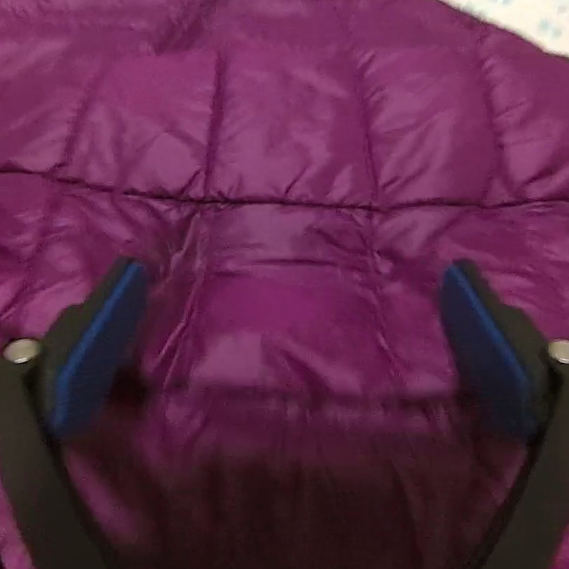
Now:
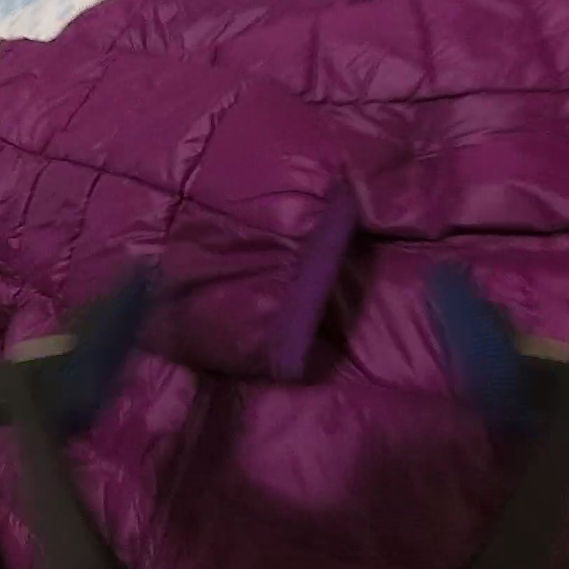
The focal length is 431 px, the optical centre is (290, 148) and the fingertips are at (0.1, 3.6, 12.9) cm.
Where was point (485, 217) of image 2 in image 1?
[229, 376]
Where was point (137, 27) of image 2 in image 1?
out of view
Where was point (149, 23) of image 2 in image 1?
out of view
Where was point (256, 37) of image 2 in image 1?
[42, 75]
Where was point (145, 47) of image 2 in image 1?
out of view
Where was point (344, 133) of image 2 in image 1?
[87, 230]
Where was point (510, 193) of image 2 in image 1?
[269, 350]
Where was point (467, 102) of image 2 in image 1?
[247, 213]
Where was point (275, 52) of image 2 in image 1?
[50, 101]
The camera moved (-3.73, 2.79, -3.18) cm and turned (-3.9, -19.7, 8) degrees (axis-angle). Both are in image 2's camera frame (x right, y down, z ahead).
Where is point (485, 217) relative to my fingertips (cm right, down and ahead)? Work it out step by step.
Match in image 1: (229, 376)
Lens distortion: too large to triangulate
Depth by eye ≈ 13.2 cm
Right of the camera ≈ 6.5 cm
Down from the camera ≈ 2.3 cm
Offset = (right, down, depth) - fingertips = (6.5, 2.3, 13.2) - (0.1, 3.6, 12.9) = (6.4, -1.3, 0.3) cm
Between the fingers? no
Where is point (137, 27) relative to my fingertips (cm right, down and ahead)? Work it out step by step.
Match in image 1: out of view, so can't triangulate
Depth by eye ≈ 28.8 cm
Right of the camera ≈ -11.1 cm
Down from the camera ≈ -8.7 cm
Offset = (right, down, depth) - fingertips = (-11.1, -8.7, 28.8) - (0.1, 3.6, 12.9) = (-11.2, -12.3, 15.9) cm
Between the fingers? no
